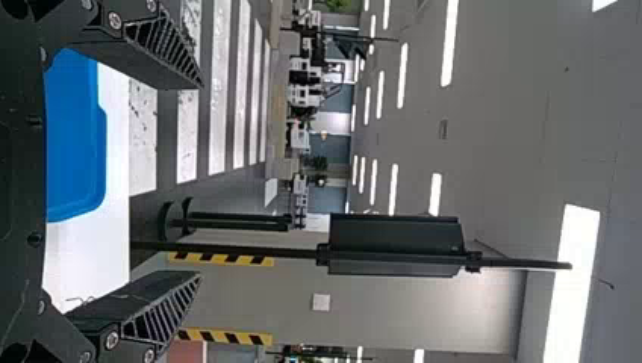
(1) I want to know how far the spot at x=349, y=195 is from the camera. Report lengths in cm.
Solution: 1090.1 centimeters.
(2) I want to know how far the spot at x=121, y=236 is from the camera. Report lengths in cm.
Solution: 57.0 centimeters.
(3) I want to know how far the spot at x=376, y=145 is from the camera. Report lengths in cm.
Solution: 858.7 centimeters.
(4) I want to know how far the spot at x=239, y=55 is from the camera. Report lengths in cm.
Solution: 417.9 centimeters.
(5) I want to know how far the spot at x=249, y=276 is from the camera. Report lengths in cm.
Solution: 245.3 centimeters.
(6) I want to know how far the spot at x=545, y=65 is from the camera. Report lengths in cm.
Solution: 242.4 centimeters.
